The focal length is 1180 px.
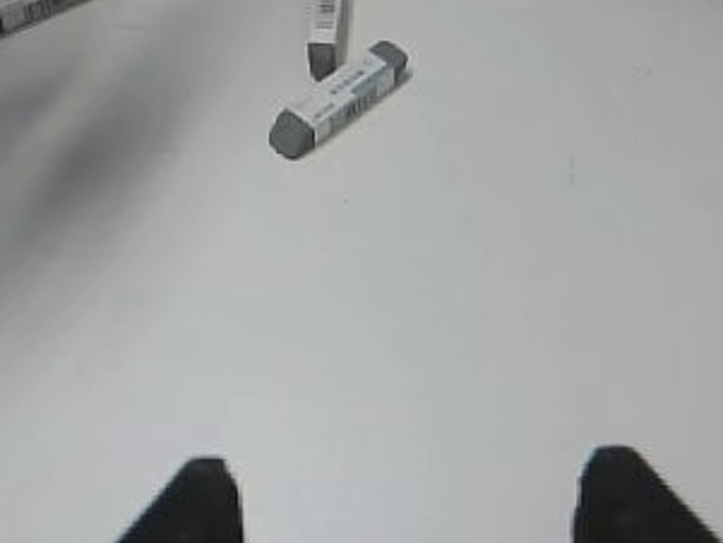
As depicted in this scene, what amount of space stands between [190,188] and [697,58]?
0.203 metres

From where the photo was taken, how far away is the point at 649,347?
0.382m

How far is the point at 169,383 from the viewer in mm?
380

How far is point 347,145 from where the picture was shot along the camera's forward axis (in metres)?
0.437

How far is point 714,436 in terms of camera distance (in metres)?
0.362

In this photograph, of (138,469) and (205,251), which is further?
(205,251)

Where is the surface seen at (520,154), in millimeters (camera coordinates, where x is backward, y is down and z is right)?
(-432, -43, 58)

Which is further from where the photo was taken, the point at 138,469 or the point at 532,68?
the point at 532,68

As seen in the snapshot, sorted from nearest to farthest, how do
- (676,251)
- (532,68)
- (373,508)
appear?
(373,508), (676,251), (532,68)

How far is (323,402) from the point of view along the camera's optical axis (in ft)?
1.228

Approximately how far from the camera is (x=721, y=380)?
14.70 inches

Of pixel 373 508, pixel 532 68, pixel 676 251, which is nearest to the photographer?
pixel 373 508

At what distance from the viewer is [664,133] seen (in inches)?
17.18

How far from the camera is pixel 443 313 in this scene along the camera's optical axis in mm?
392

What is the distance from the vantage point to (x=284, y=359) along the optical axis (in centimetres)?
38.4

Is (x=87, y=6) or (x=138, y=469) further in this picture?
(x=87, y=6)

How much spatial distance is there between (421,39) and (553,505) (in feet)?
0.668

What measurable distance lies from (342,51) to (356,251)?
0.328 ft

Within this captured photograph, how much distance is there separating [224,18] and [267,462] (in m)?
0.199

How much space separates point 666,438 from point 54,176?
23.3 cm

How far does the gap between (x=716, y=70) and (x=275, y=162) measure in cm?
17.5

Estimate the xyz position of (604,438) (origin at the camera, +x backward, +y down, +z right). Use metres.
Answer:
(-0.363, 0.052, 0.076)

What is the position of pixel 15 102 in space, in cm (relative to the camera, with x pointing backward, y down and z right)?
(-45.4, -6.3, -12.9)
